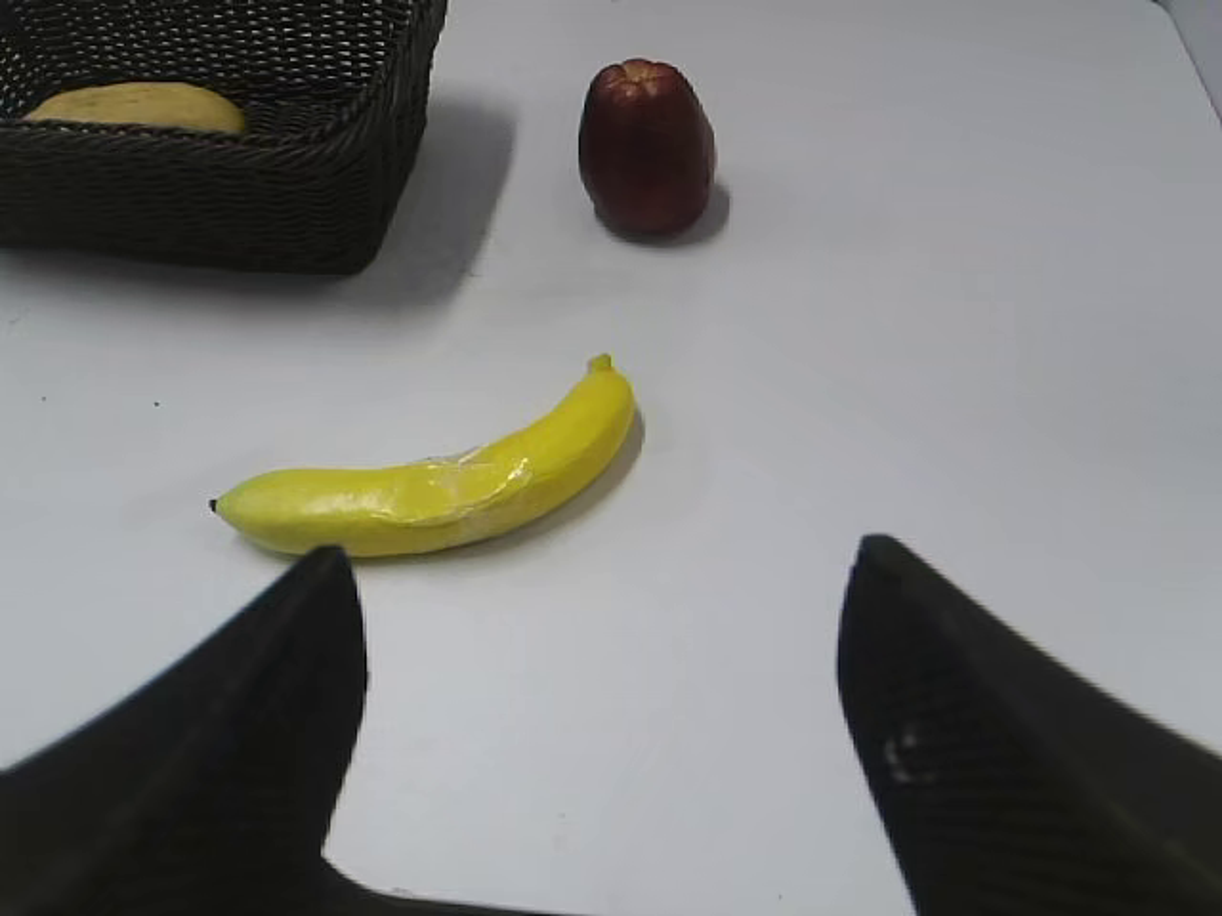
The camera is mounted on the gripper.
> To grasp the red apple, what opening width is needed? Measure in cm.
around 6.8 cm
> The banana or the basket: which one is nearer the camera?
the banana
> How far is the red apple from me, looking through this camera? Measure in cm.
around 45.1 cm
